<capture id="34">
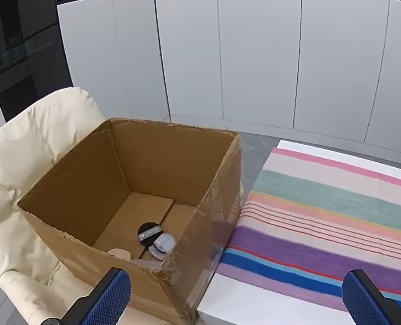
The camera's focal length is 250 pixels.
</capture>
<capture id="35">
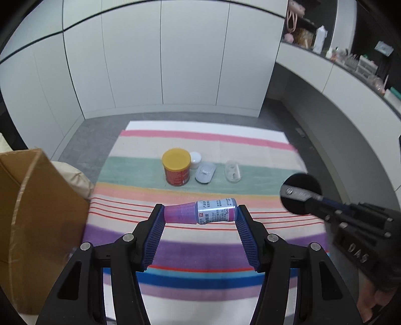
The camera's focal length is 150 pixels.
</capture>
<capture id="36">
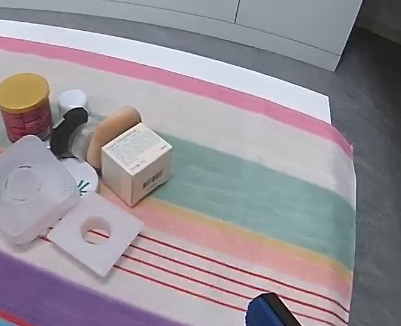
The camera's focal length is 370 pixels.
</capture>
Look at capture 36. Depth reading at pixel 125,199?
13.5 in.
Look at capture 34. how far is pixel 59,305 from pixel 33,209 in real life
7.4 in.
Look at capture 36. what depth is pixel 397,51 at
68.8 in.
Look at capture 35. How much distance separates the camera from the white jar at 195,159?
13.6 in.
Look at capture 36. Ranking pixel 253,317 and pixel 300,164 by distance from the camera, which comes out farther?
Pixel 300,164.
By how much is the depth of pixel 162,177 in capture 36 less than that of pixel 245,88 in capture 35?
30.7 in.
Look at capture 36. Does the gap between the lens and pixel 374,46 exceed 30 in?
Yes.
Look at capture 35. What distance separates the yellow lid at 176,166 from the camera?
11.2 in.
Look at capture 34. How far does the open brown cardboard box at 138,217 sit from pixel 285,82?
47.0 in.
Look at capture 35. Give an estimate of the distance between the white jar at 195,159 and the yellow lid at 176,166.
2.9 in.
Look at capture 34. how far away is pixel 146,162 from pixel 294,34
44.7 in.
